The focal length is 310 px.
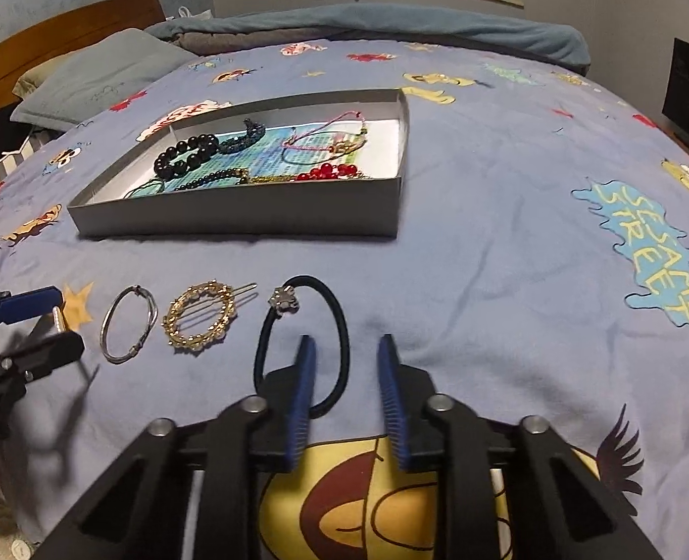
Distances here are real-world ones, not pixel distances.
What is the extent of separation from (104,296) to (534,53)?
4.169 feet

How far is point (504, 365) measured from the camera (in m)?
0.106

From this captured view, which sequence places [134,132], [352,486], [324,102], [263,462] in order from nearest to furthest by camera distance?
[263,462] < [352,486] < [324,102] < [134,132]

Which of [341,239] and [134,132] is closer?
[341,239]

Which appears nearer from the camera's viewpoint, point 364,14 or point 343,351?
point 343,351

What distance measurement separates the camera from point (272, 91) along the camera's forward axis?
44.0cm

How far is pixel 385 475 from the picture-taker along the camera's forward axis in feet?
0.301

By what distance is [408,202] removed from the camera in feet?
0.616

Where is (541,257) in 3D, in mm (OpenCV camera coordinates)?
(110, -12, 149)

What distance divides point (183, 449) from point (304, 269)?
10.5 centimetres

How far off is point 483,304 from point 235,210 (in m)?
0.139

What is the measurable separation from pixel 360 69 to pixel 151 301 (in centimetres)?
57.3

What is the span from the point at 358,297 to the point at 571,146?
0.307 meters

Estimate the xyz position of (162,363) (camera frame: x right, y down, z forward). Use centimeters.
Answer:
(-8.7, 4.0, 12.7)

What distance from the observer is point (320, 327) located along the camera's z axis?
0.128m

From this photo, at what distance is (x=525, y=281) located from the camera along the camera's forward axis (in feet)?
0.450

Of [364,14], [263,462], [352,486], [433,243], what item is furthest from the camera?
[364,14]

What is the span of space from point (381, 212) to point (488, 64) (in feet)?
2.369

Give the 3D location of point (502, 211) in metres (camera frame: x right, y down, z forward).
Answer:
(0.101, -0.043, 0.177)

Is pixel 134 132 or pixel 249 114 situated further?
pixel 134 132

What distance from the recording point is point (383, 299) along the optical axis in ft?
0.451

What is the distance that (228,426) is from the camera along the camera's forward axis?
69mm

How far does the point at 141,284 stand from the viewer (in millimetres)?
161
